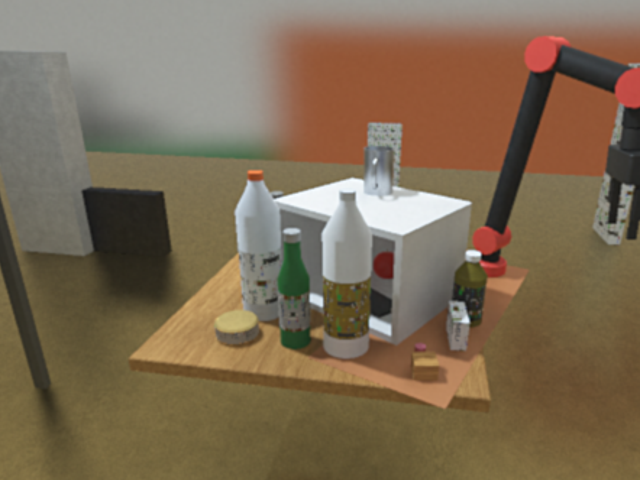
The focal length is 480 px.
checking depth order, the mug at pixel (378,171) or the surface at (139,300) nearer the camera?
mug at pixel (378,171)
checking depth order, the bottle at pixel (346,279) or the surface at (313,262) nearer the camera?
bottle at pixel (346,279)
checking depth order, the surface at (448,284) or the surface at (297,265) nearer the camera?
surface at (297,265)
